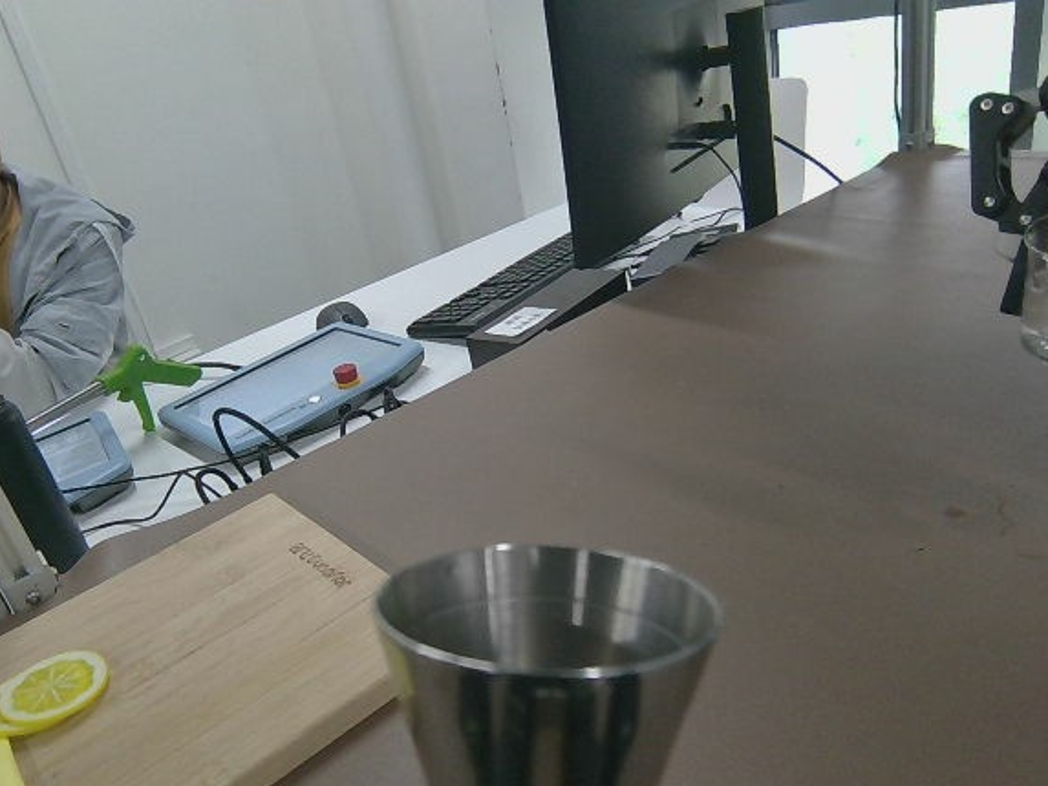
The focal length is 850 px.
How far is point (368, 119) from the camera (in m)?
2.57
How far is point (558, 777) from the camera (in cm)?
10.2
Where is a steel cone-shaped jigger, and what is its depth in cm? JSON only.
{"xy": [558, 690], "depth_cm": 9.6}
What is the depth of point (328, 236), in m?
2.79
